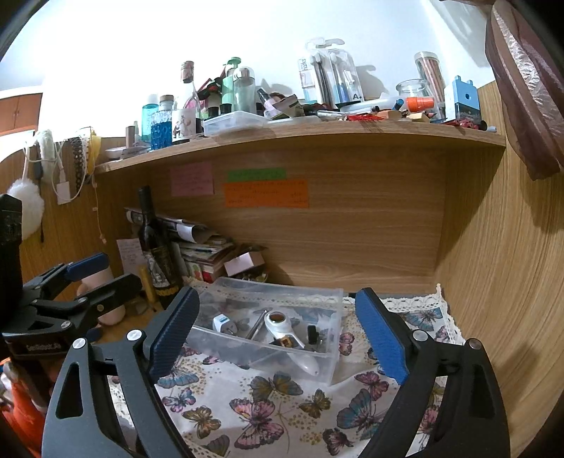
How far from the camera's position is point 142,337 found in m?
0.067

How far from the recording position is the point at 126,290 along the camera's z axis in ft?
0.398

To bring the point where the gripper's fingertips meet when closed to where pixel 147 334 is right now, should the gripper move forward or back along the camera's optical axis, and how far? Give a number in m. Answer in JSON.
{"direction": "back", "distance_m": 0.059}

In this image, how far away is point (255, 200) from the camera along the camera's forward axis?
1.663 feet

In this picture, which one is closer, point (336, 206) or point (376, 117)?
point (376, 117)

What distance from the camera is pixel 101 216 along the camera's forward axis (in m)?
0.406

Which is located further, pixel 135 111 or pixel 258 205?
pixel 135 111

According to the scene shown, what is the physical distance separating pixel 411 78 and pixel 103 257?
632 millimetres

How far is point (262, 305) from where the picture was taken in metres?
0.461

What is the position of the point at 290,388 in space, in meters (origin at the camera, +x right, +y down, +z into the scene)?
(0.021, 0.225, 0.256)

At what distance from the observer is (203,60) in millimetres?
440

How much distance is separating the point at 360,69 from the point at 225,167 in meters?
0.399

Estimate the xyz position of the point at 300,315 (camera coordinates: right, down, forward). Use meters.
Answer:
(0.049, 0.168, 0.422)

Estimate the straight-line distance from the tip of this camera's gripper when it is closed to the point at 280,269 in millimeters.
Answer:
418

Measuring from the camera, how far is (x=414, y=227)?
41.2 centimetres

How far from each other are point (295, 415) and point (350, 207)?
0.401m

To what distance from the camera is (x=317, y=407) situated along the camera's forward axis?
222 millimetres

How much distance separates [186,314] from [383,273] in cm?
47.8

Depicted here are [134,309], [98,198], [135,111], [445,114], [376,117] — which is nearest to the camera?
[376,117]

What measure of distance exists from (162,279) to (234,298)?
16.8cm

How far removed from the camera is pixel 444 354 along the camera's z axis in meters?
0.054

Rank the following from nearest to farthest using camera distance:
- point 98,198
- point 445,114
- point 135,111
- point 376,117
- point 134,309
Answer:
point 376,117 → point 445,114 → point 98,198 → point 134,309 → point 135,111

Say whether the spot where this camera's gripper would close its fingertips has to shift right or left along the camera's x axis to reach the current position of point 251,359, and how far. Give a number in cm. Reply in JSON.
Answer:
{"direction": "left", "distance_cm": 3.9}

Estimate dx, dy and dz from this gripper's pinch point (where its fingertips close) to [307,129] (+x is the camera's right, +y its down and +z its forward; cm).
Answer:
(3.4, -15.4, 9.7)

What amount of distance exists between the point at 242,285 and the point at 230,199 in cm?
21.4

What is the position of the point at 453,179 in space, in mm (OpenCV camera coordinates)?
(356, -108, 322)

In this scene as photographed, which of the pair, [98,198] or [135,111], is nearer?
[98,198]
